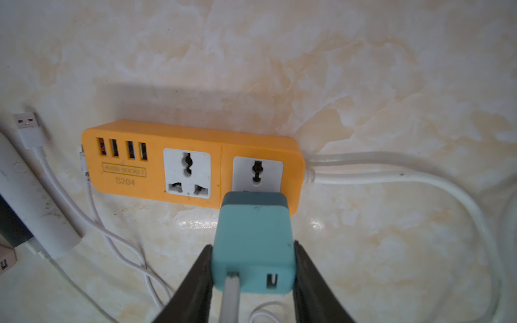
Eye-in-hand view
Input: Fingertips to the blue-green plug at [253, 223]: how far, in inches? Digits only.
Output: 0.7
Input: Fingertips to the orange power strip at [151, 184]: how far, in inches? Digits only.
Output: 3.5
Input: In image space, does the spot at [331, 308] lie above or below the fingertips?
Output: below
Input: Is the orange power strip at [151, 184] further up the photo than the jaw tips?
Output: yes
